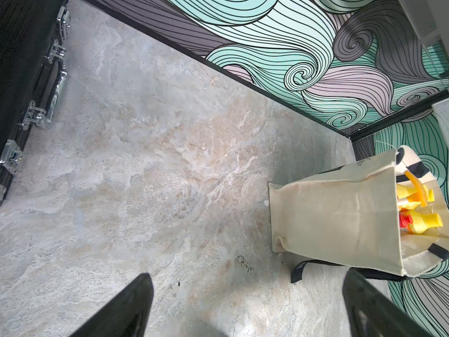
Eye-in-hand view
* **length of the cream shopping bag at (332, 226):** 42.0cm
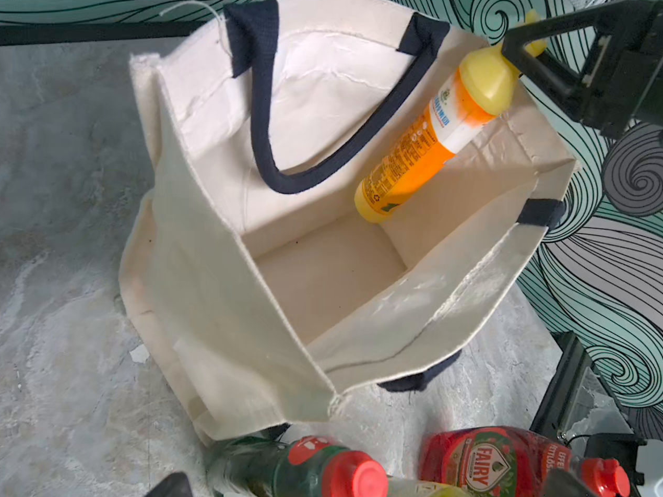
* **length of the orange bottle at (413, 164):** 20.8cm
